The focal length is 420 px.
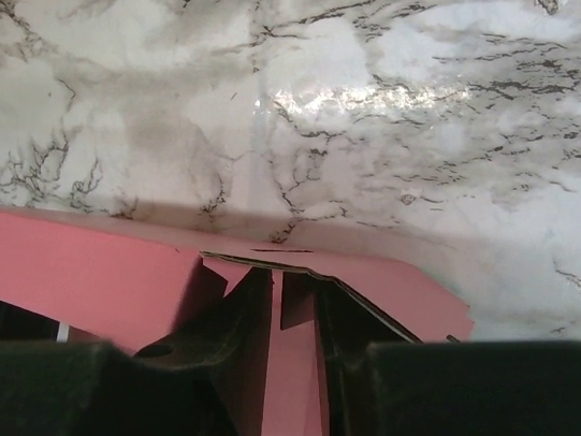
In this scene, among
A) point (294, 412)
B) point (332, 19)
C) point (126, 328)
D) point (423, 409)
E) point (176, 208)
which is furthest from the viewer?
point (176, 208)

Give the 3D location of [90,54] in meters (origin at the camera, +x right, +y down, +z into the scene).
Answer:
(-0.096, -0.079, 0.205)

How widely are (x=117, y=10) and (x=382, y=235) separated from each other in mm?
156

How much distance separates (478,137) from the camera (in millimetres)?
129

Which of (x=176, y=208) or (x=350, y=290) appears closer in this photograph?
(x=350, y=290)

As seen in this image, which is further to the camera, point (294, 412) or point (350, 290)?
point (294, 412)

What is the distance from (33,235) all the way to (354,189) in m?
0.102

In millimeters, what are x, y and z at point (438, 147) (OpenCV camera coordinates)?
(48, -23, 136)

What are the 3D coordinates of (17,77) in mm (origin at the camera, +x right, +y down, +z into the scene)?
(-149, -77, 235)

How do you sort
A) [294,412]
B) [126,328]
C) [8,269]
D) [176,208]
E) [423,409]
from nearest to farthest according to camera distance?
1. [423,409]
2. [126,328]
3. [8,269]
4. [294,412]
5. [176,208]

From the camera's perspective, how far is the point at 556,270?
12.5 centimetres

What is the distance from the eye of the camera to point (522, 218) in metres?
0.127

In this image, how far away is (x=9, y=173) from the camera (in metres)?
0.254

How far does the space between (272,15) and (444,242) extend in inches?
4.06

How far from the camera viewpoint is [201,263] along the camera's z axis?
0.333 ft

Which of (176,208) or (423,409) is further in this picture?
(176,208)

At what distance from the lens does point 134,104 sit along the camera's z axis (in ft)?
0.644

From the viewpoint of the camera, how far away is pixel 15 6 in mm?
226

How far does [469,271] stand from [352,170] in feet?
0.173

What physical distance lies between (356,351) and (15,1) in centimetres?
25.7

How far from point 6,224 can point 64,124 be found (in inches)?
4.37

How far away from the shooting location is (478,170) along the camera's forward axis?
131 millimetres

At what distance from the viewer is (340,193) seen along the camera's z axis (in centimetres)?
15.5
